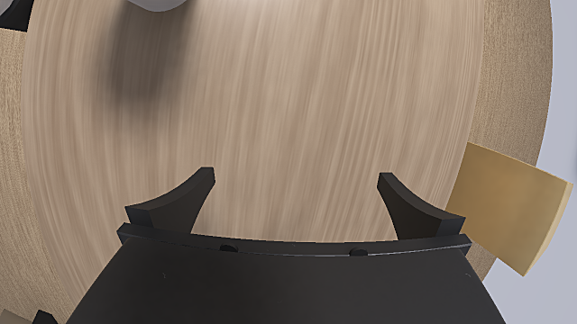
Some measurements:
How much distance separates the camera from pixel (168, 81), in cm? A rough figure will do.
17 centimeters.
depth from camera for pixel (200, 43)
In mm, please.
168 millimeters.
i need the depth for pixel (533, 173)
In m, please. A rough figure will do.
0.50 meters.
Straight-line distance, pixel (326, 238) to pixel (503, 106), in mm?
2345 millimeters.
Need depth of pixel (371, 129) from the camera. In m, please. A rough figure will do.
0.24 meters.
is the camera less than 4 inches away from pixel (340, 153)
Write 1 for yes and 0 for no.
0
